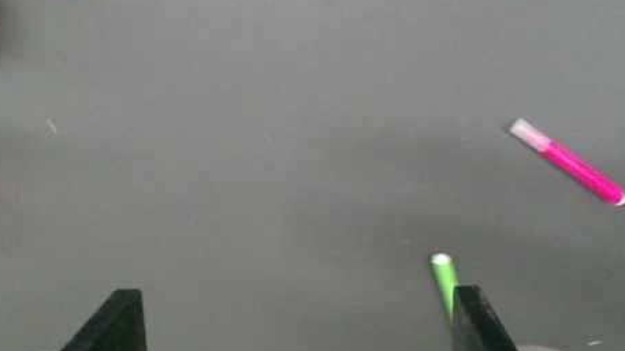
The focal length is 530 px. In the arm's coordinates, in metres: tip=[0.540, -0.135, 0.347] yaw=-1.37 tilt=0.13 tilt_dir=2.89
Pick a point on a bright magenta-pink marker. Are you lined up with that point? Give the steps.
Bright magenta-pink marker: pixel (553, 150)
Spot straight below the gripper: (343, 112)
Gap right in the image ≈ 0.198 m
Gap up in the image ≈ -0.037 m
Image right, in the arm's axes = (cos(yaw), sin(yaw)) = (cos(-1.37), sin(-1.37)) = (0.199, -0.980)
Image up, in the arm's axes = (-sin(yaw), cos(yaw)) = (0.980, 0.199)
Move = gap right · image right + gap up · image up = 0.198 · (0.199, -0.980) + (-0.037) · (0.980, 0.199) = (0.003, -0.201) m
Goal = tip + move = (0.540, -0.135) + (0.003, -0.201) = (0.543, -0.336) m
Length of the move = √(0.003² + (-0.201)²) = 0.201 m
Lined up (within 0.02 m)? 0.201 ≥ 0.02, so no
